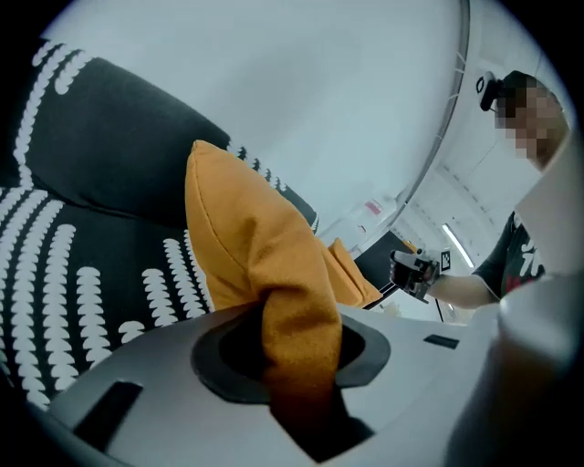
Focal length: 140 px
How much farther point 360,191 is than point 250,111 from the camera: seventy-six centimetres.
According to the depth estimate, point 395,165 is one hundred three centimetres from the camera.
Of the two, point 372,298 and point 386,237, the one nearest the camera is point 372,298.
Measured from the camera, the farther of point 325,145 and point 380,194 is point 380,194.
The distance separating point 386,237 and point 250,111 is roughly one hundred seventeen centimetres.
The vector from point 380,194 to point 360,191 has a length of twenty-four centimetres.
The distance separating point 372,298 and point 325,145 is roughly ninety-five centimetres.
